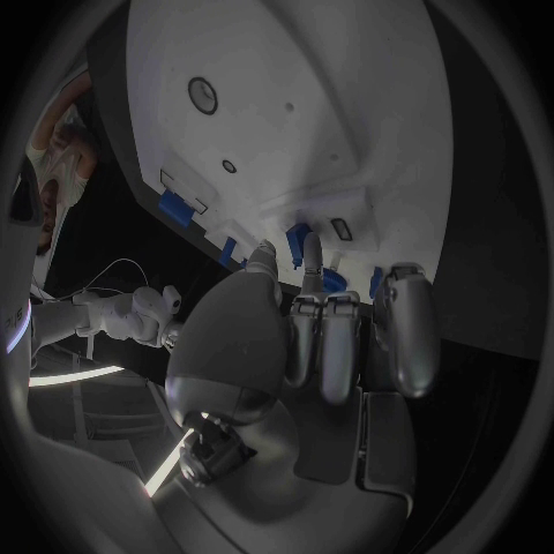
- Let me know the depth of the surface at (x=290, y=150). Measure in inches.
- Roughly 3.1 in.
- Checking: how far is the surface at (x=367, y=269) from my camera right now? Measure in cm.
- 16.3 cm from the camera.
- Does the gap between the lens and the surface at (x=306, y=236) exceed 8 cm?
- yes
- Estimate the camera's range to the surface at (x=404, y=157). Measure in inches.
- About 2.1 in.
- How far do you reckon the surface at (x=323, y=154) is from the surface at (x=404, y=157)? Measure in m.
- Roughly 0.043 m in a straight line.
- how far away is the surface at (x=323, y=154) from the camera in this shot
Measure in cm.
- Approximately 7.1 cm.
